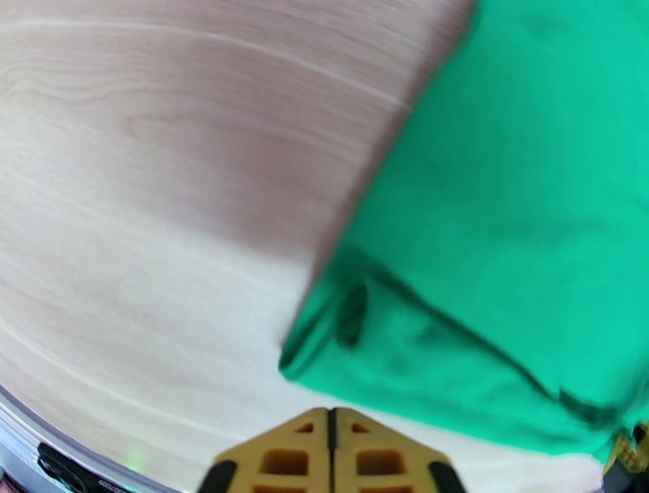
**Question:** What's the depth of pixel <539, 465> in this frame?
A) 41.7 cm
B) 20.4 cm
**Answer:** B)

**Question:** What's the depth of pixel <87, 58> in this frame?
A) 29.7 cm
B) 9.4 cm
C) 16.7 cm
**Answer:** B)

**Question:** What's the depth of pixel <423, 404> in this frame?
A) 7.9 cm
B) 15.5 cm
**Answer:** B)

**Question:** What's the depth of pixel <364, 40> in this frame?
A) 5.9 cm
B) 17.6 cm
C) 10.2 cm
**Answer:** C)

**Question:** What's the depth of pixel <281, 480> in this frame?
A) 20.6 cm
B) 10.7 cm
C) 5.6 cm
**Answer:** C)

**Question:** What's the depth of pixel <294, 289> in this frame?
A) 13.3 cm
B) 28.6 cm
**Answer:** A)

